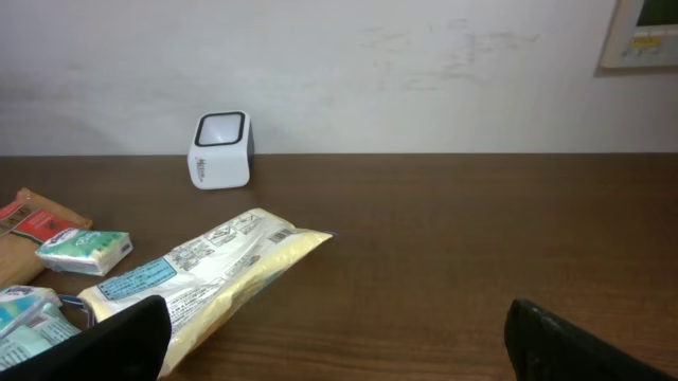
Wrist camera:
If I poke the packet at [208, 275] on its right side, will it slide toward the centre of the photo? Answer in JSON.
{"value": "no"}
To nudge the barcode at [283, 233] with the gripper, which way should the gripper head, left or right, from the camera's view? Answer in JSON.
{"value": "left"}
